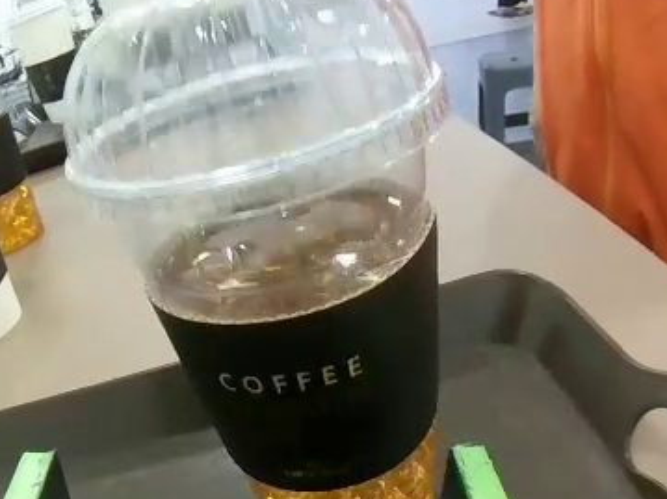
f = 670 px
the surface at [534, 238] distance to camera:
379mm
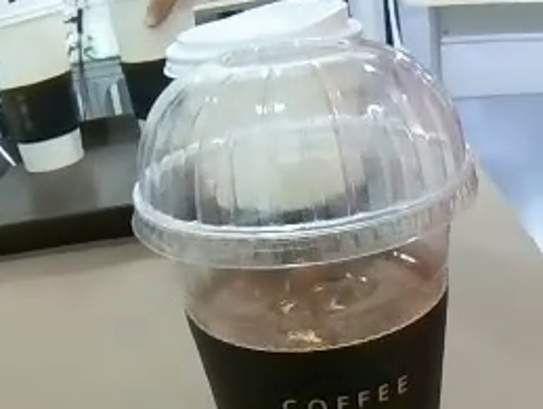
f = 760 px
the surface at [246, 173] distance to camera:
175mm
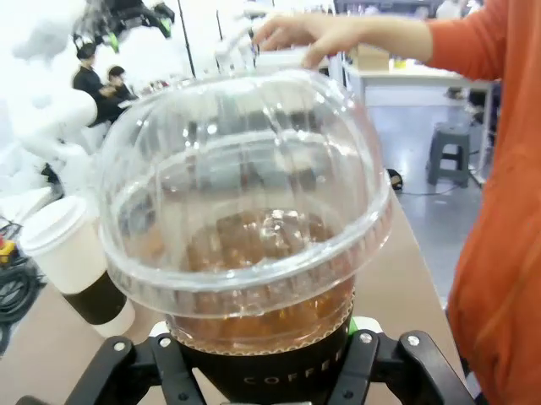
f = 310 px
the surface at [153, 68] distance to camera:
2276mm
